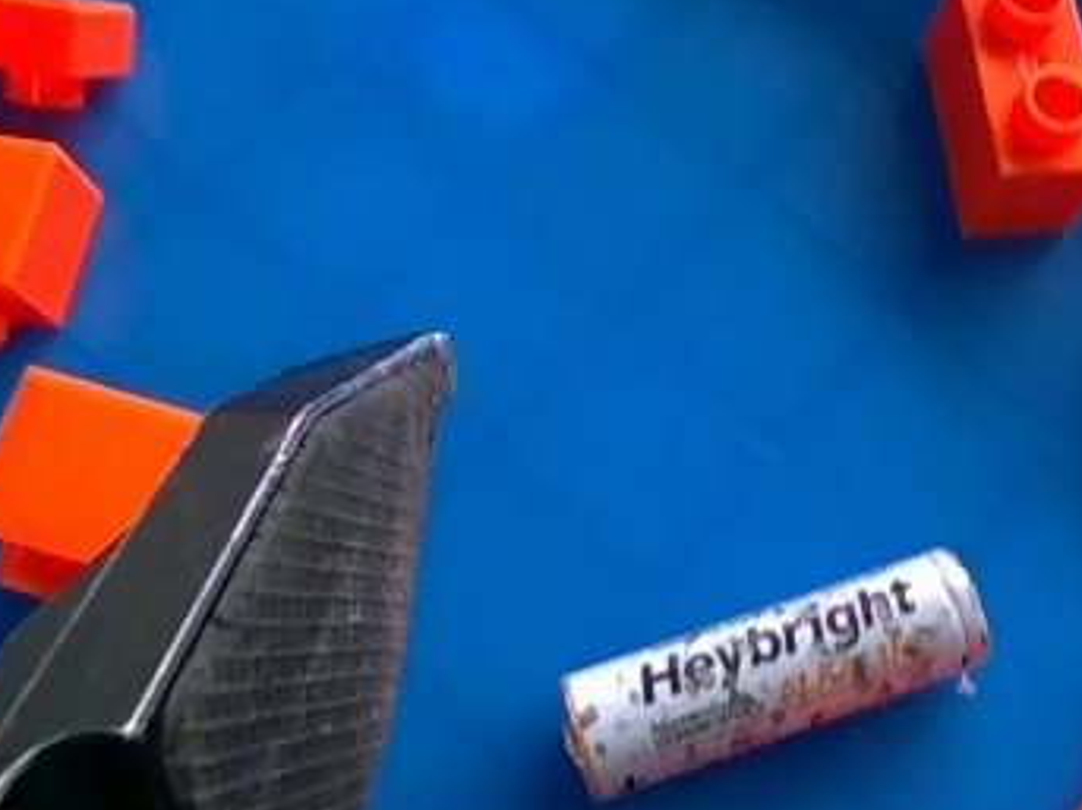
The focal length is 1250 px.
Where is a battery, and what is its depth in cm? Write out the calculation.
Position in the image: (733, 685)
Endpoints: (565, 744), (980, 601)
Size in the image = sqrt((980 - 565)^2 + (744 - 601)^2) = 439 px
Actual size ≈ 4.6 cm
Distance = focal length * actual size / size in the image = 1250 * 4.6 / 439 = 13.1 cm
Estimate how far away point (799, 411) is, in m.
0.154
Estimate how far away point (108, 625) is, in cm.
6.0
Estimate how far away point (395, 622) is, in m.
0.088
